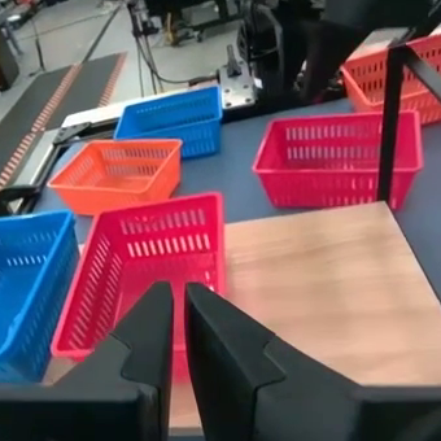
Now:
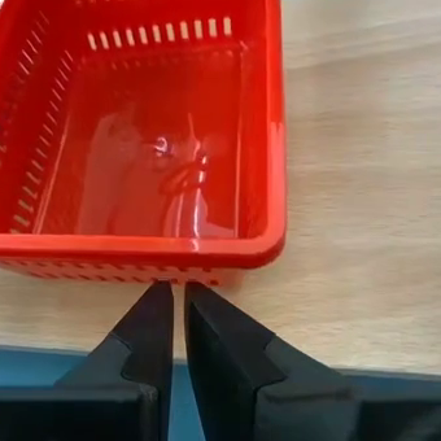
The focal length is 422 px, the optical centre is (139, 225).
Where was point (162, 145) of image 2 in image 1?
hidden
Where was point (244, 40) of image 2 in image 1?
[214, 247]
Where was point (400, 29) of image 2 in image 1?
[300, 239]
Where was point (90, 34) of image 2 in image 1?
[131, 249]
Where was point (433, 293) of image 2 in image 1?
hidden
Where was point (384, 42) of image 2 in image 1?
[292, 246]
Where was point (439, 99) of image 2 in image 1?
[320, 277]
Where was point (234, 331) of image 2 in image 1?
on the gripper
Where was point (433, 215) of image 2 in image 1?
[317, 339]
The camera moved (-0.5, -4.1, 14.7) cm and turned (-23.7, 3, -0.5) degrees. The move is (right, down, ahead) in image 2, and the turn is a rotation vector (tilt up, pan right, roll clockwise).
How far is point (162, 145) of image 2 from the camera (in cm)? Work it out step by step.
Same point in image 1: hidden, so can't triangulate
Estimated depth ≈ 20.2 cm
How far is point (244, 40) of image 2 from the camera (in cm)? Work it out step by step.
Same point in image 1: (214, 247)
Lens distortion: small
With the camera's turn undone = (214, 247) rotated by (23.7, -3, 0.5) degrees = (196, 67)
Parallax in x = 196 − 244 = -48 px
Pixels from centre = 196 − 139 = 57 px
Depth = (focal length × move right − pixels from centre × move ahead) ÷ parallax = (422 × (-0.5) − 57 × 14.7) ÷ (-48) = (-211 − 837.9) ÷ (-48) = -1048.9 ÷ (-48) = 21.9 cm
